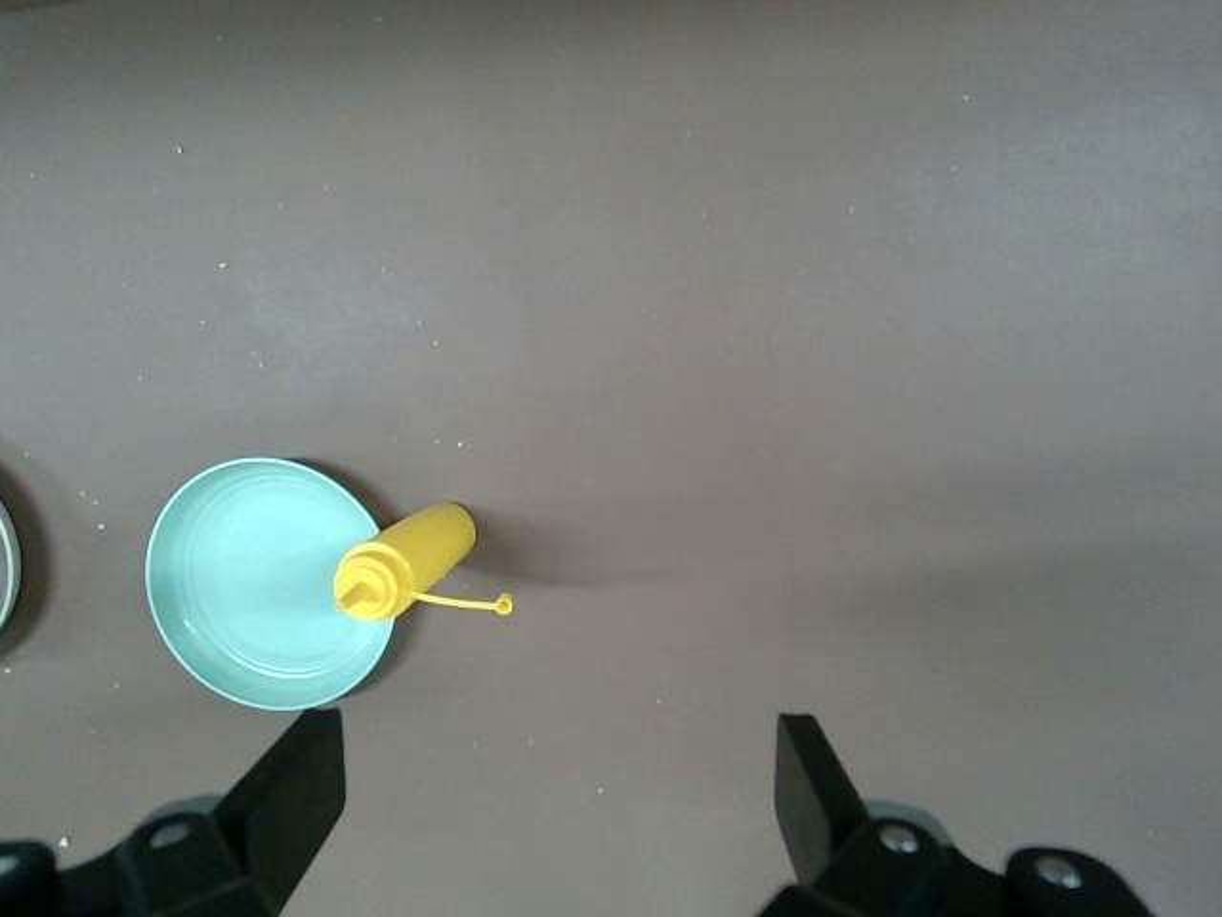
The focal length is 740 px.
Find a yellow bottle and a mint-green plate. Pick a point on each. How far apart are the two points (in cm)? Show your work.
Yellow bottle: at (392, 572), depth ≈ 42.2 cm
Mint-green plate: at (249, 543), depth ≈ 57.6 cm
Gap in the image plane ≈ 16.0 cm
Depth gap = 57.6 - 42.2 = 15.4 cm
Distance = √(gap in the image plane² + depth gap²) = √(16.0² + 15.4²) = 22.2 cm
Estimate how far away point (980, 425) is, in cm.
52.5
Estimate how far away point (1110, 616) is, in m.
0.536
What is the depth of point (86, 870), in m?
0.107
